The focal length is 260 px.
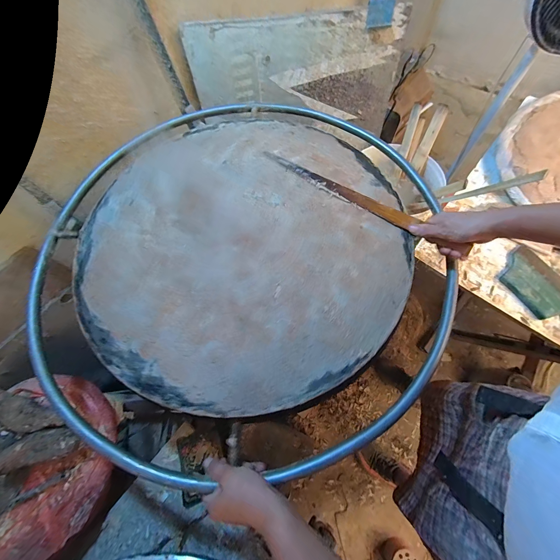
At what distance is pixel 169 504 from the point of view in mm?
519

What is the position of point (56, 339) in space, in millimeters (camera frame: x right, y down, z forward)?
(-724, 194, 855)

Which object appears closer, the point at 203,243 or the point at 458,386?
the point at 203,243

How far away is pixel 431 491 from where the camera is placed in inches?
20.77

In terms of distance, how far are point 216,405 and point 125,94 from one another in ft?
2.588

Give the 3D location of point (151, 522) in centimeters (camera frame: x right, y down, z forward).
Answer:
(-27.4, 51.7, 56.3)

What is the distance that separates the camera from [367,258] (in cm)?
48.1

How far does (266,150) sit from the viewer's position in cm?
59.6

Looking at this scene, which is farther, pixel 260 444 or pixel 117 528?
pixel 260 444

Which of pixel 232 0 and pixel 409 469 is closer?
pixel 232 0

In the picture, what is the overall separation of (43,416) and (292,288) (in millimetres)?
533

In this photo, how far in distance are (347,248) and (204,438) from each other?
0.493 metres

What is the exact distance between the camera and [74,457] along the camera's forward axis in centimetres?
49.5

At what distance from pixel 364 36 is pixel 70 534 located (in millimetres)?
1284

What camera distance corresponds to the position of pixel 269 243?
1.635ft

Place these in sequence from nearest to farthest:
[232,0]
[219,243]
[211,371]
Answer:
[211,371] < [219,243] < [232,0]

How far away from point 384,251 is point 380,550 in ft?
3.878

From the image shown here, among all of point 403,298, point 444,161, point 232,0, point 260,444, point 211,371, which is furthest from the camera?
point 444,161

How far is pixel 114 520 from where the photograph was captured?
533 mm

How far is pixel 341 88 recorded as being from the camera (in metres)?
0.820

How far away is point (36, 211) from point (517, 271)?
4.159ft

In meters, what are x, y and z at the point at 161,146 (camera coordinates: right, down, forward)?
(-0.272, -0.308, 0.608)

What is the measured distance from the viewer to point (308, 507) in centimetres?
103.6
